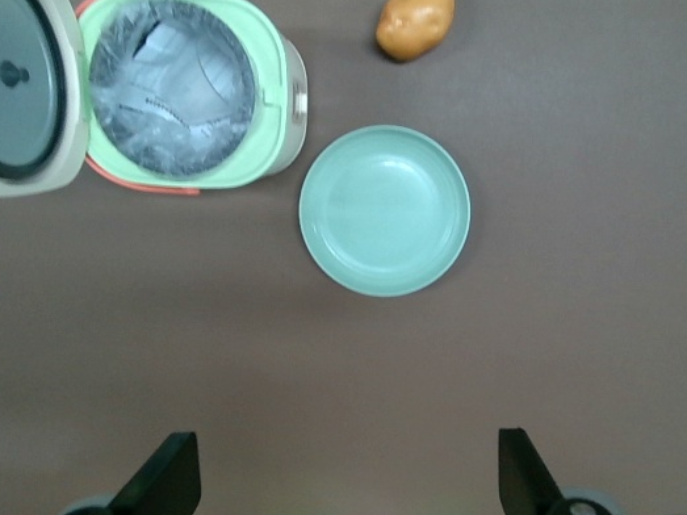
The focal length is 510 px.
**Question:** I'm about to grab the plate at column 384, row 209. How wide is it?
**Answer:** 19.8 cm

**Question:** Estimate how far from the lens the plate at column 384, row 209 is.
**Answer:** 60.4 cm

